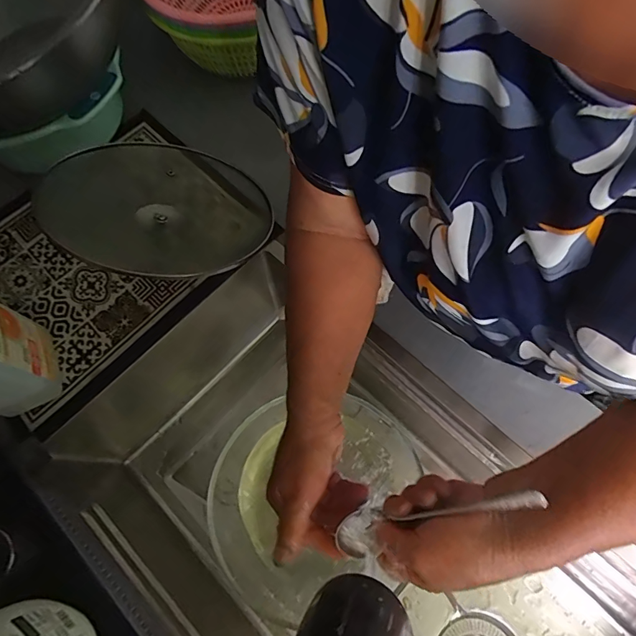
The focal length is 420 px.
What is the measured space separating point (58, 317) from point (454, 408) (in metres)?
0.49

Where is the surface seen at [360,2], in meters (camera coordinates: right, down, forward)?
(0.019, -0.143, 0.190)

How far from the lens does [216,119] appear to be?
63.6 cm

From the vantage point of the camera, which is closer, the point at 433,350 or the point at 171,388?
the point at 433,350

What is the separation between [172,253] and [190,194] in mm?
119

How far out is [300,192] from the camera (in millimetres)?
355

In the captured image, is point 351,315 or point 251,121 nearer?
point 351,315

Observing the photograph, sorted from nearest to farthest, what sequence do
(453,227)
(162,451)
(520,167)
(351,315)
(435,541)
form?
1. (520,167)
2. (453,227)
3. (435,541)
4. (351,315)
5. (162,451)

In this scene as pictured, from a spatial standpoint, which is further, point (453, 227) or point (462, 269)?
point (462, 269)

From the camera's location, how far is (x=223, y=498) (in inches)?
21.23

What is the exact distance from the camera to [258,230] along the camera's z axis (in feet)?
1.75

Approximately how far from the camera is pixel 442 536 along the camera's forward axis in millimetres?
307

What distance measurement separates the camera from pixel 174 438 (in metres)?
0.65

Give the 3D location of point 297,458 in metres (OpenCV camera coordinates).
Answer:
(-0.018, 0.120, 0.361)

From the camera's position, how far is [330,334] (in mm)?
377

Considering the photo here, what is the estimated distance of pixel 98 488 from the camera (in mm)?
598

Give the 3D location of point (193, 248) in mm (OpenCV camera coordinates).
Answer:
(-152, -85, 513)

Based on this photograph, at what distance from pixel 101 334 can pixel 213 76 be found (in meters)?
0.40

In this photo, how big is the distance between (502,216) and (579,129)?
0.07 m

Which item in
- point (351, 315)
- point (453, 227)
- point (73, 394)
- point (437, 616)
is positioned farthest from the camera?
point (437, 616)

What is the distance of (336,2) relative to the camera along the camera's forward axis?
0.632ft

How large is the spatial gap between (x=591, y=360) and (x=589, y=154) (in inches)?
5.42

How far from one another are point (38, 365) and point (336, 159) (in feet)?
1.26
